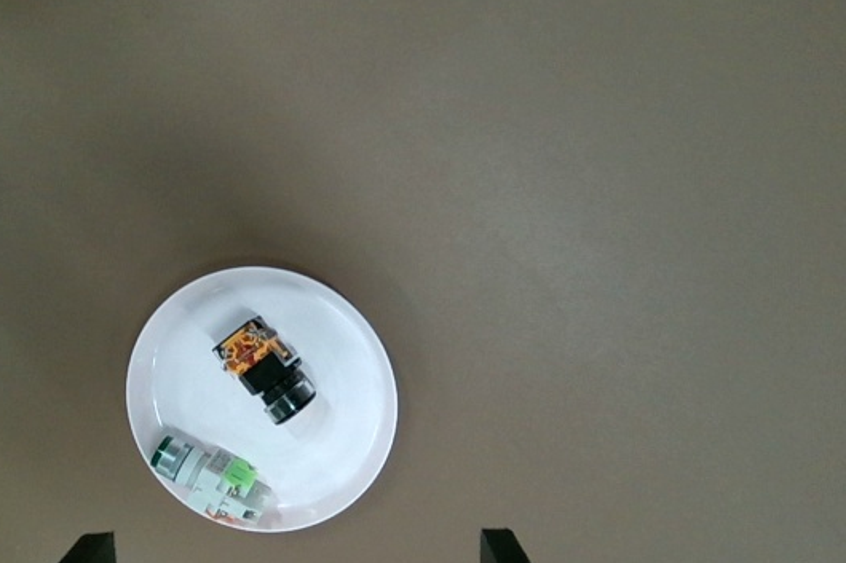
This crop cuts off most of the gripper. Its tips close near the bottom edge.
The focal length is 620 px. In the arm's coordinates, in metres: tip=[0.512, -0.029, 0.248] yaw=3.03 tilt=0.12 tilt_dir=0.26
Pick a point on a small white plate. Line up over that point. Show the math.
Small white plate: pixel (342, 361)
Spot straight below the gripper: (362, 346)
Error right in the image ≈ -0.014 m
Error up in the image ≈ -0.011 m
Image right, in the arm's axes = (cos(yaw), sin(yaw)) = (cos(3.03), sin(3.03)) = (-0.994, 0.111)
Image up, in the arm's axes = (-sin(yaw), cos(yaw)) = (-0.111, -0.994)
Move = error right × image right + error up × image up = -0.014 × (-0.994, 0.111) + (-0.011) × (-0.111, -0.994) = (0.015, 0.009) m
Target = tip + move = (0.512, -0.029) + (0.015, 0.009) = (0.527, -0.020) m
Distance to move = √(0.015² + 0.009²) = 0.017 m
Lined up before the move (within 0.02 m)? 0.017 < 0.02, so yes
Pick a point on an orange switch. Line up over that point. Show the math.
Orange switch: pixel (260, 367)
Spot straight below the gripper: (362, 346)
Error right in the image ≈ -0.063 m
Error up in the image ≈ -0.010 m
Image right, in the arm's axes = (cos(yaw), sin(yaw)) = (cos(3.03), sin(3.03)) = (-0.994, 0.111)
Image up, in the arm's axes = (-sin(yaw), cos(yaw)) = (-0.111, -0.994)
Move = error right × image right + error up × image up = -0.063 × (-0.994, 0.111) + (-0.010) × (-0.111, -0.994) = (0.064, 0.003) m
Target = tip + move = (0.512, -0.029) + (0.064, 0.003) = (0.576, -0.026) m
Distance to move = √(0.064² + 0.003²) = 0.064 m
Lined up before the move (within 0.02 m)? 0.064 ≥ 0.02, so no
